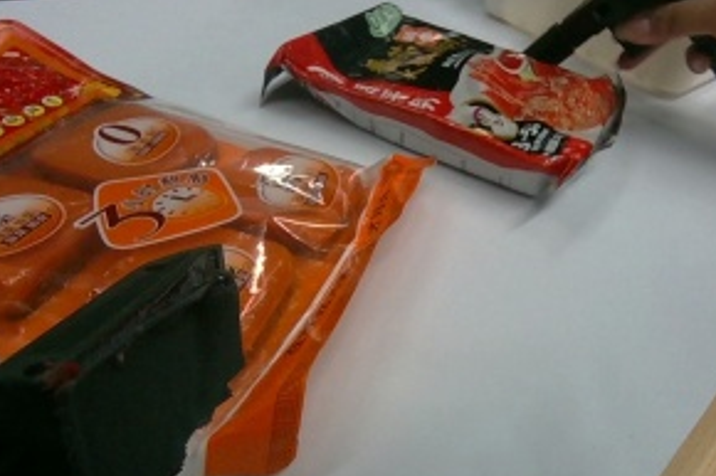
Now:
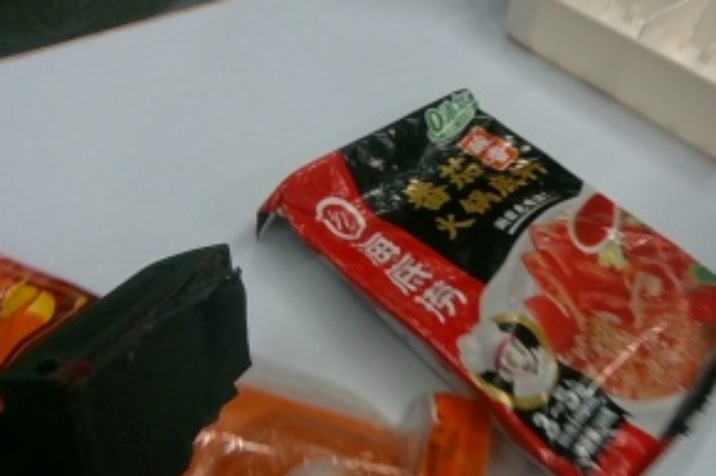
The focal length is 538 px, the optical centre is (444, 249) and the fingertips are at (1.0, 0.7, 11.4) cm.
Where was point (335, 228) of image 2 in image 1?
[326, 80]
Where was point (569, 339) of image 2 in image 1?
[517, 109]
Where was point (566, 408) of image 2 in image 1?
[530, 135]
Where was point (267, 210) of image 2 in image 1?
[274, 65]
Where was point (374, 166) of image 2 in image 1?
[339, 48]
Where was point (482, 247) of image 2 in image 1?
[438, 77]
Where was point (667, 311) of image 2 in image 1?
[577, 88]
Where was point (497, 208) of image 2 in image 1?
[440, 58]
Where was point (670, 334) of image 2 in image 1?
[582, 99]
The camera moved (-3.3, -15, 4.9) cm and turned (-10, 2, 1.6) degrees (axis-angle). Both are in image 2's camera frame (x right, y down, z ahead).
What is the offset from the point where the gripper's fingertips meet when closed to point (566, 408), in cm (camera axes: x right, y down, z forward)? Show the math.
Match in image 1: (530, 135)
Lens distortion: small
Corrected for the turn = (530, 135) rotated by (10, -2, -1.6) degrees = (510, 31)
Disparity in y = 31 - 408 = -377 px
Pixels from centre = 31 - 249 = -218 px
Depth = (focal length × move down - pixels from centre × move ahead) / disparity = (538 × (-15) - (-218) × 4.9) / (-377) = (-8070 - (-1068.2)) / (-377) = -7001.8 / (-377) = 18.6 cm
Right of the camera = (x - centre x) × depth / focal length = (566 - 444) × 18.6 / 538 = 4.2 cm
Down from the camera = (y - centre y) × depth / focal length = (408 - 249) × 18.6 / 538 = 5.5 cm
Offset = (right, down, depth) - fingertips = (4.2, 5.5, 18.6) - (1.0, 0.7, 11.4) = (3.2, 4.8, 7.2) cm
Would the fingertips close on that exact spot? no
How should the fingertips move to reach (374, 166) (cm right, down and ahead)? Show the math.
Match in image 1: (339, 48)
Lens distortion: small
Corrected for the turn = (339, 48) rotated by (10, -2, -1.6) degrees = (302, -66)
Disparity in y = -66 - 166 = -232 px
Pixels from centre = -66 - 249 = -315 px
Depth = (focal length × move down - pixels from centre × move ahead) / disparity = (538 × (-15) - (-315) × 4.9) / (-232) = (-8070 - (-1543.5)) / (-232) = -6526.5 / (-232) = 28.1 cm
Right of the camera = (x - centre x) × depth / focal length = (374 - 444) × 28.1 / 538 = -3.7 cm
Down from the camera = (y - centre y) × depth / focal length = (166 - 249) × 28.1 / 538 = -4.3 cm
Offset = (right, down, depth) - fingertips = (-3.7, -4.3, 28.1) - (1.0, 0.7, 11.4) = (-4.7, -5.0, 16.7) cm
Would the fingertips close on that exact spot? no
